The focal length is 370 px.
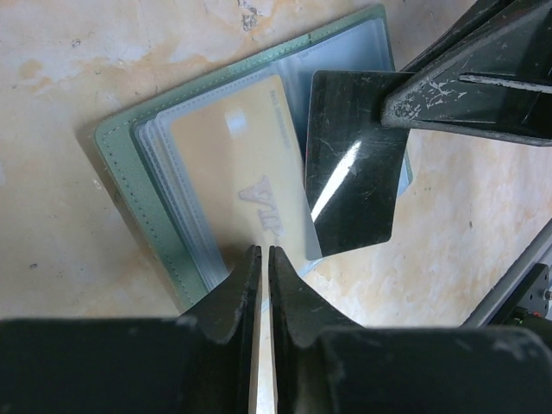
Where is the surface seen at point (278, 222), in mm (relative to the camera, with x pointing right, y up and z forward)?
(1, -6, 160)

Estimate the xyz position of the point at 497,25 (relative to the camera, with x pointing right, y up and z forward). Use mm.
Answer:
(88, 72, 149)

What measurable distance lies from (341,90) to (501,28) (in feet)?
0.214

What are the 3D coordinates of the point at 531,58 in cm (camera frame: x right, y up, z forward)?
(10.9, 6.3, 16.1)

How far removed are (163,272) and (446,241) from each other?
0.222m

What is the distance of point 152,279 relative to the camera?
14.1 centimetres

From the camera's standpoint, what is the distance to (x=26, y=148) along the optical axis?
10.9cm

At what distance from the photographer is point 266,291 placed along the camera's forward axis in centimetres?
9.6

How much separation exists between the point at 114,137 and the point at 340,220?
0.107 meters

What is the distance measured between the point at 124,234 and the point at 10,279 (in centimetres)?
3.7

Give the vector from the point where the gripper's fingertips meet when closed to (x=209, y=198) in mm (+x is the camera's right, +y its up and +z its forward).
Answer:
(-20, 22, -12)

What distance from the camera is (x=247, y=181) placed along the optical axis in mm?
147

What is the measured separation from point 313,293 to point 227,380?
0.049m

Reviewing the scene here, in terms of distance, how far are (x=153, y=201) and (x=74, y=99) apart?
1.60 inches

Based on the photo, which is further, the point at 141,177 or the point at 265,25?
the point at 265,25

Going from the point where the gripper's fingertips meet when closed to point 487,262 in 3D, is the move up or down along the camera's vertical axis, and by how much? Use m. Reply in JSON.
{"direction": "down", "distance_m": 0.031}

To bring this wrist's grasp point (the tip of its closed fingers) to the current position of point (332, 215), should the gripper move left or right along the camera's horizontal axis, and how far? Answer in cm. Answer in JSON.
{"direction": "right", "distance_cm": 3.1}

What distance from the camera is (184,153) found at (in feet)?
0.420

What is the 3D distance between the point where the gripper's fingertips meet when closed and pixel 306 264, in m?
0.034

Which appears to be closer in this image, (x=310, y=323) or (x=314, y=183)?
(x=310, y=323)

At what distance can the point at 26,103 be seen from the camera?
0.108 metres

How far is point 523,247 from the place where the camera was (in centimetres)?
39.1

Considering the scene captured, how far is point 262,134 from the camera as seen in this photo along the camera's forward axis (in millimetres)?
148

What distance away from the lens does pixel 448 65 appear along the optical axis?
0.509ft

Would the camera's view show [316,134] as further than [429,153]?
No

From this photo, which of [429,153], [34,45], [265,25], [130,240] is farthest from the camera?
[429,153]

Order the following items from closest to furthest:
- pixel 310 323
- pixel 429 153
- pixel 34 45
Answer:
pixel 310 323 < pixel 34 45 < pixel 429 153
